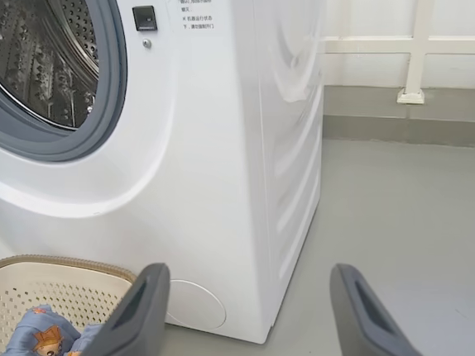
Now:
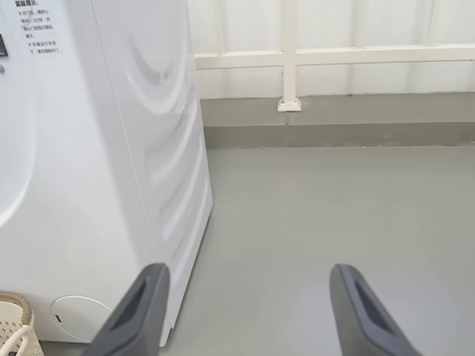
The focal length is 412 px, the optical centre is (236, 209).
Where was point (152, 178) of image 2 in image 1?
[278, 168]
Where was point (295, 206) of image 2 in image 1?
[411, 210]
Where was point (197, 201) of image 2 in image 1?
[308, 195]
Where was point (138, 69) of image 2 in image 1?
[280, 51]
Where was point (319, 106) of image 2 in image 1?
[444, 100]
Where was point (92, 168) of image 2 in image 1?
[226, 154]
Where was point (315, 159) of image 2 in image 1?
[434, 159]
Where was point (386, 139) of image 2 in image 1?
out of view
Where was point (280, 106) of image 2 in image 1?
[400, 98]
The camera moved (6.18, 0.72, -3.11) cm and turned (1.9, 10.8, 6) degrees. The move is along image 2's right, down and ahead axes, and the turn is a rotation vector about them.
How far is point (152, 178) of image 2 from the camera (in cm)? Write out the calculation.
Match in image 1: (278, 168)
Lens distortion: small
With the camera's turn undone = (278, 168) rotated by (-1.9, -10.8, -6) degrees = (196, 182)
Disparity in x = 196 − 152 = 44 px
Pixels from centre = 196 − 236 = -40 px
Depth = (focal length × move right − pixels from centre × move ahead) / disparity = (412 × 6.18 − (-40) × (-3.11)) / 44 = (2546.16 − 124.4) / 44 = 2421.76 / 44 = 55.0 cm
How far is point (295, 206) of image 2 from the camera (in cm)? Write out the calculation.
Match in image 1: (411, 210)
Lens distortion: small
With the camera's turn undone = (411, 210) rotated by (-1.9, -10.8, -6) degrees = (325, 210)
Disparity in x = 325 − 295 = 30 px
Pixels from centre = 325 − 236 = 89 px
Depth = (focal length × move right − pixels from centre × move ahead) / disparity = (412 × 6.18 − 89 × (-3.11)) / 30 = (2546.16 − (-276.79)) / 30 = 2822.95 / 30 = 94.1 cm
